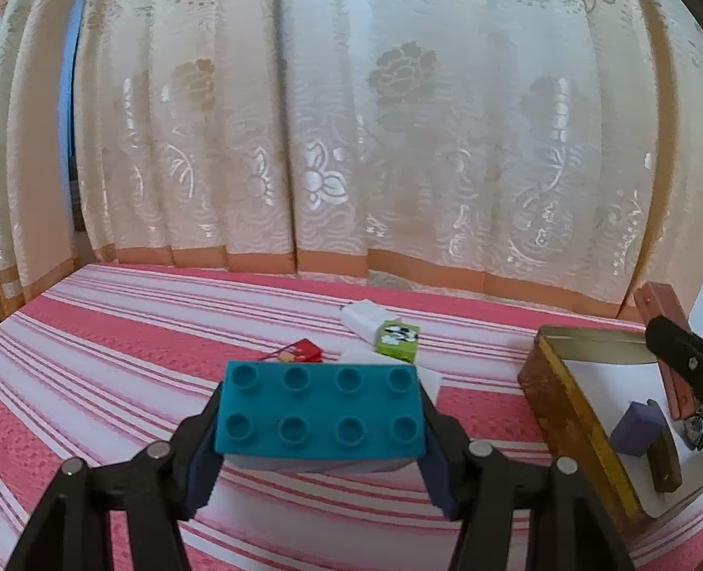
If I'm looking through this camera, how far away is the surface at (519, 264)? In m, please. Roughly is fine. It's about 0.37 meters away.
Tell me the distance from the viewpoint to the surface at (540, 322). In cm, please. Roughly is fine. 35 centimeters from the camera.
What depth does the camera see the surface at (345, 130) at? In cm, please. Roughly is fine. Roughly 30 centimeters.
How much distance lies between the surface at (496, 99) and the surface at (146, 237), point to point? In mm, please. It comes to 508 millimeters.
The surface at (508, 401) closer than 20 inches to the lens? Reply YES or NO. YES.
